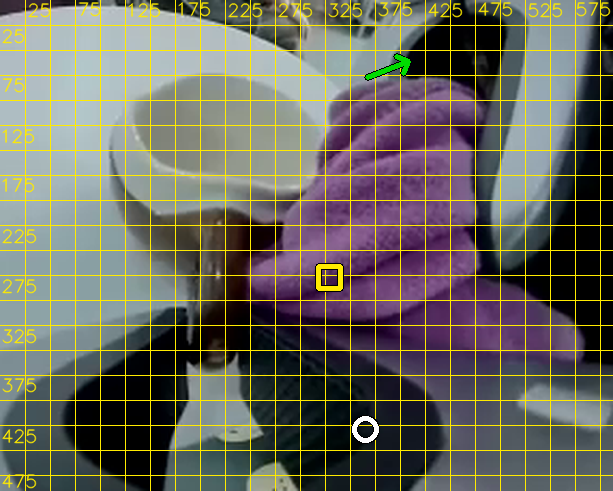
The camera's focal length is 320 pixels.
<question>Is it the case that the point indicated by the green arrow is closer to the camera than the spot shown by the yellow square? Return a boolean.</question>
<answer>False</answer>
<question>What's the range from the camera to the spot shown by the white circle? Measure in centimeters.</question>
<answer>About 6.2 centimeters.</answer>
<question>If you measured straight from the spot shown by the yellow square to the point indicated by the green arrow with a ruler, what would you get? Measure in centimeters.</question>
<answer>About 9.1 centimeters.</answer>
